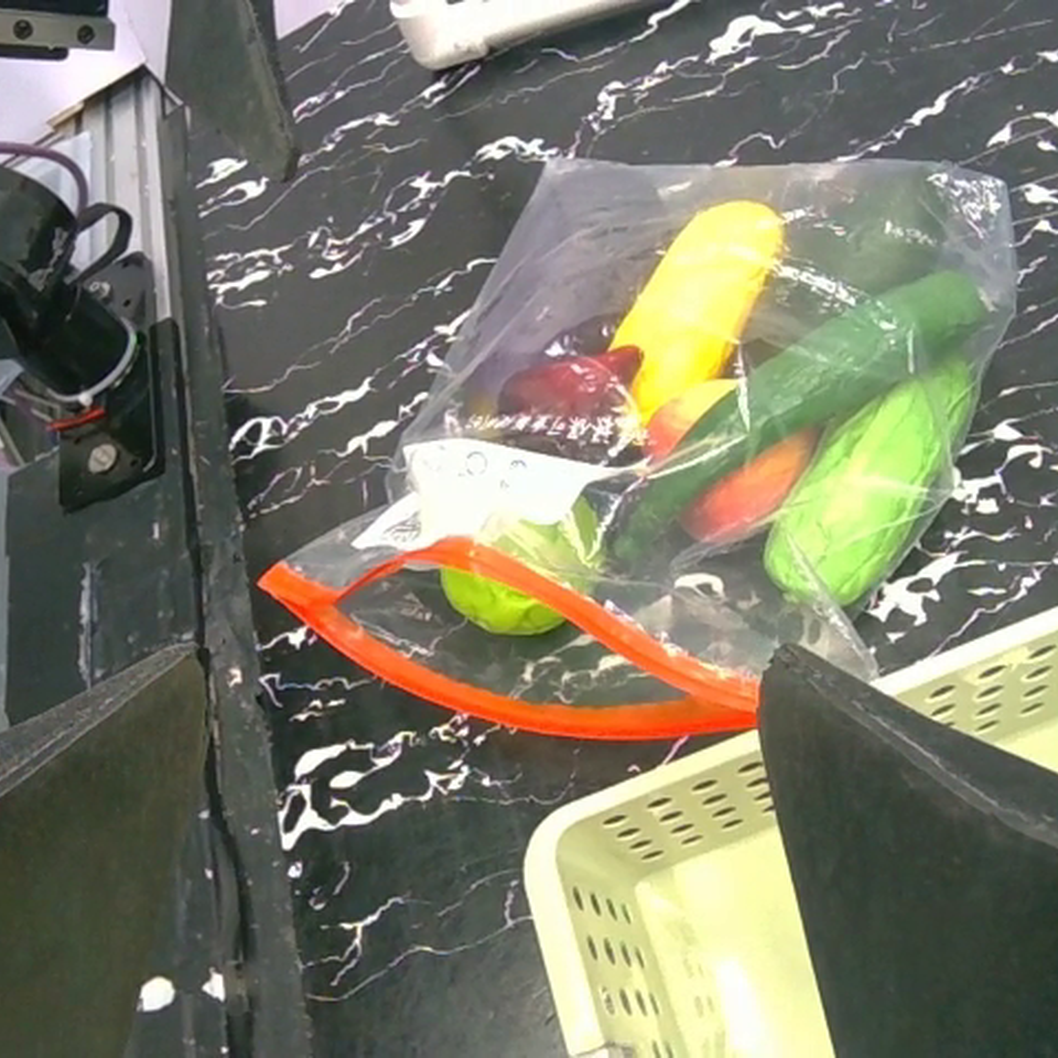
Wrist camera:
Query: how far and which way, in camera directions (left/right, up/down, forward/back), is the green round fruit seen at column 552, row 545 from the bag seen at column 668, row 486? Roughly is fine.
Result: Left 0.04 m, then down 0.02 m, then back 0.01 m
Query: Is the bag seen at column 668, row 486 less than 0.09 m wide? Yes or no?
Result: No
